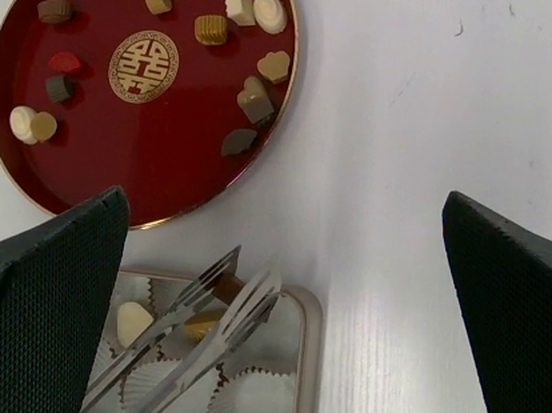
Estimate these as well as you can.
1. Which gripper side, right or left, should face the gold emblem for a sideways push, as the camera sees it?
Left.
2. If air were blown at the gold emblem from the photo's middle outward, which way would the gold emblem be pushed, left or right?
Left.
3. Would the centre of the photo get closer to the red plate @ 155,147 if the red plate @ 155,147 were nudged slightly rightward?
Yes.
